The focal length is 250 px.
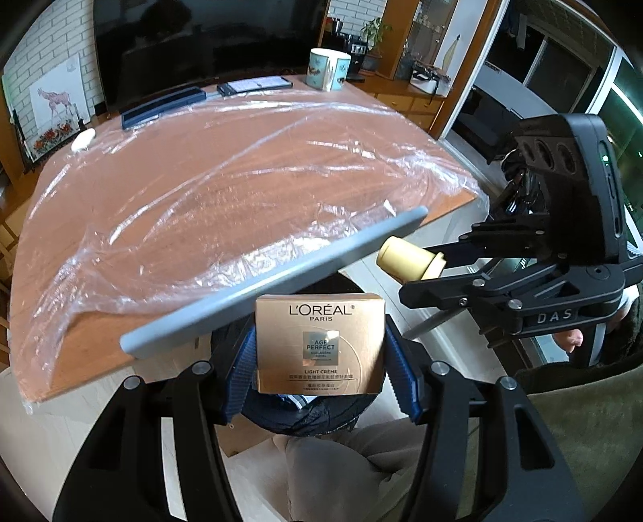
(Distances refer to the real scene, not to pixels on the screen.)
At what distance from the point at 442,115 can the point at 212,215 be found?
8.551ft

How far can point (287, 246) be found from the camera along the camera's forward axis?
0.683 feet

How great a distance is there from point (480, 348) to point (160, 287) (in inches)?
55.96

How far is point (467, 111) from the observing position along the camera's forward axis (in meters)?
2.344

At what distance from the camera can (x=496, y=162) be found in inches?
91.97

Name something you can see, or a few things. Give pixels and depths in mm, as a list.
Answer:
- dark blue flat case [163,107]: 289 mm
- counter [121,321]: 145 mm
- gold carton [319,340]: 101 mm
- lit phone [261,84]: 380 mm
- flat grey lid [281,276]: 172 mm

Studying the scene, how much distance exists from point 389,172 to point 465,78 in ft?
7.813

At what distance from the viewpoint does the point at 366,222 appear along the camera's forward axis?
238 millimetres

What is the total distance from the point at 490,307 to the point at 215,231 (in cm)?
21.0

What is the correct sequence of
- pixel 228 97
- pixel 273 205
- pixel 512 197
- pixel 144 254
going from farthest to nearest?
pixel 512 197 > pixel 228 97 > pixel 273 205 > pixel 144 254

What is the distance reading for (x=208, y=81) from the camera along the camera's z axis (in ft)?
3.152

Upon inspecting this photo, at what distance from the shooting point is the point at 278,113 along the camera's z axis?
0.332 meters

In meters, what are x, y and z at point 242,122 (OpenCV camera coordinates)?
(-0.110, -0.201, 0.303)

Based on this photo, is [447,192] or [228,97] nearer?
[447,192]

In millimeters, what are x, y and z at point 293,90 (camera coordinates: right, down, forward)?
(-49, -332, 392)

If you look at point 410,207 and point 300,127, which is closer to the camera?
point 410,207

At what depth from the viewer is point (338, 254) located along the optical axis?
0.192m

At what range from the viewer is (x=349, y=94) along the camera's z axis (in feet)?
1.407
